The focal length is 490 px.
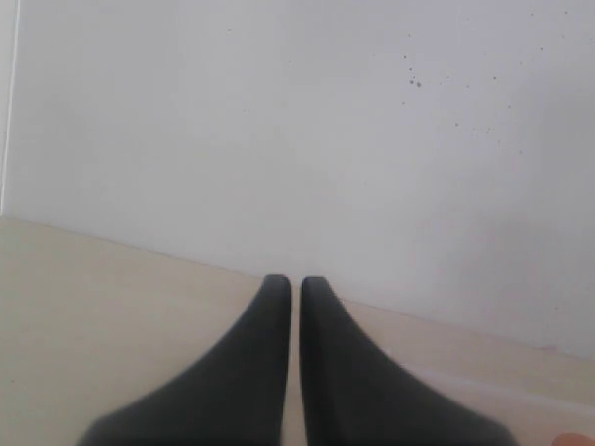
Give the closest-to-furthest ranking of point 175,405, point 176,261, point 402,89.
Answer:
point 175,405 → point 402,89 → point 176,261

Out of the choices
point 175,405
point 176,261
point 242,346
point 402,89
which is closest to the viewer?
point 175,405

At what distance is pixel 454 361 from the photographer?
0.623m

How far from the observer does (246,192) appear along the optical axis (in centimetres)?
69.6

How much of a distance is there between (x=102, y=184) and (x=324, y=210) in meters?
0.328

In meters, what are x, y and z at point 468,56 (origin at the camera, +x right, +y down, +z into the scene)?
(0.210, -0.204, 0.589)

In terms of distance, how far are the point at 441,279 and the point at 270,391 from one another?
2.201ft

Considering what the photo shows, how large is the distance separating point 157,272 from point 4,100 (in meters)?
0.327

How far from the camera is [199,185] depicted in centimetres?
70.2

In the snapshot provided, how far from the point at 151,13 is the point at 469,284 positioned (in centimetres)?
56.8

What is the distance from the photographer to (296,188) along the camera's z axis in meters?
0.684

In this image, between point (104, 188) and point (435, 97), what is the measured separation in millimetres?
485

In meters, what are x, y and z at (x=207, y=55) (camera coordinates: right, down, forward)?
(-0.119, -0.221, 0.635)

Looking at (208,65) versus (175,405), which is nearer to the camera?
(175,405)

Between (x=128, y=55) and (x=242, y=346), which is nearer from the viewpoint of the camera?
(x=242, y=346)

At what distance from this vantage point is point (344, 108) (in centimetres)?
63.5

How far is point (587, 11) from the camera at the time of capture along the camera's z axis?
1.811ft

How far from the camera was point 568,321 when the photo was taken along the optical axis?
2.280 feet

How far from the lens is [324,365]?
8.1cm

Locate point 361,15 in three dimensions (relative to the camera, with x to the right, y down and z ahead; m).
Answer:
(0.079, -0.256, 0.589)

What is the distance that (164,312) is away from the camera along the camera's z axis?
592 mm

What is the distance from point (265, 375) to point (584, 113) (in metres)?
0.651

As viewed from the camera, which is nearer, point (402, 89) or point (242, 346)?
point (242, 346)
